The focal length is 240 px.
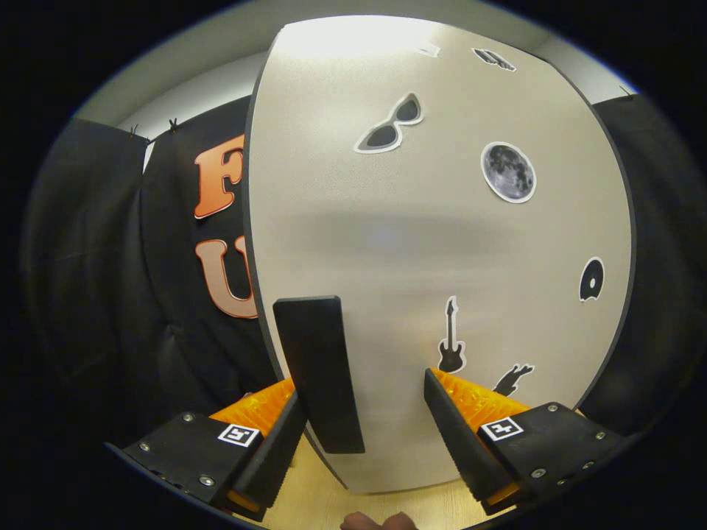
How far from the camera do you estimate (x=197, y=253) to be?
760 mm

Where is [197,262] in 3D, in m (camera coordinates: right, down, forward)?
(-0.579, -0.017, 0.763)

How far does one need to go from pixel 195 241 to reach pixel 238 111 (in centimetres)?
63.6

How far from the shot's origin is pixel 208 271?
76.3 cm

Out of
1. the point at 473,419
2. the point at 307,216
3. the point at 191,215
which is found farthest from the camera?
the point at 191,215

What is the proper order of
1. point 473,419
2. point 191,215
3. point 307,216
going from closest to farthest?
point 473,419
point 307,216
point 191,215

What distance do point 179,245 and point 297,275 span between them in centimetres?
90.0

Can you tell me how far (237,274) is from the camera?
2.494ft

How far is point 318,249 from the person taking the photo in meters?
0.140

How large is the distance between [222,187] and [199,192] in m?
0.113

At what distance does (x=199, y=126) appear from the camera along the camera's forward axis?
2.441 ft

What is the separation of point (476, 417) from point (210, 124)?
1233mm

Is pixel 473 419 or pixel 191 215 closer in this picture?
pixel 473 419

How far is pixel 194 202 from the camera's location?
2.447ft

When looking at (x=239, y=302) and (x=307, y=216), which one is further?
(x=239, y=302)

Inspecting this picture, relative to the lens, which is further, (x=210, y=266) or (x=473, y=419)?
(x=210, y=266)

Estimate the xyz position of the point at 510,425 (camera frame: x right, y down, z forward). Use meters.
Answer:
(0.059, 0.070, 0.057)

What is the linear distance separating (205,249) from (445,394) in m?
0.891

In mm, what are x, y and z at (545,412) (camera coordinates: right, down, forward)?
(78, 69, 55)

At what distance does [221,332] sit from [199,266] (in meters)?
0.288

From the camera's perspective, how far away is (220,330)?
0.772 m

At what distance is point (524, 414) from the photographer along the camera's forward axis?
0.197 feet

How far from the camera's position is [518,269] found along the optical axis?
0.142 metres
